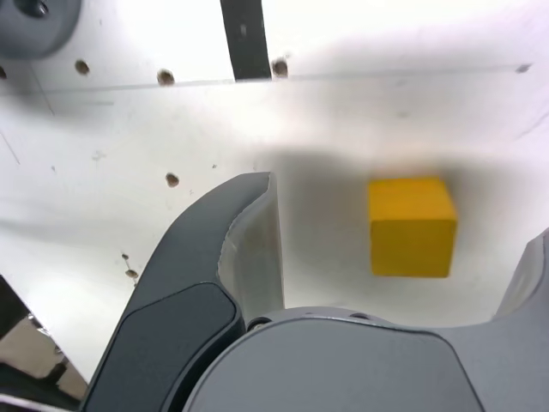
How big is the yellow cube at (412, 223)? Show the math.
Real size ~ 5.5 cm
Opposite edges: (412, 178), (412, 276)
Size in the image = 276 - 178 = 98 px
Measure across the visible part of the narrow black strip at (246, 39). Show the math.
Real size ~ 2.0 cm
Opposite edges: (227, 42), (265, 37)
Size in the image = sqrt((265 - 227)**2 + (42 - 37)**2) = 38 px
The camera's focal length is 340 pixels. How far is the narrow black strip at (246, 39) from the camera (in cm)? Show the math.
Depth = focal length * real size / size in the image = 340 * 2.0 / 38 = 17.9 cm
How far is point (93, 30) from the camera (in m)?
0.176
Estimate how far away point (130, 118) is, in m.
0.202
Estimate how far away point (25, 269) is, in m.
0.322
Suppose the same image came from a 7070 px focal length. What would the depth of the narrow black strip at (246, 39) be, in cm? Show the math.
Depth = focal length * real size / size in the image = 7070 * 2.0 / 38 = 372.1 cm
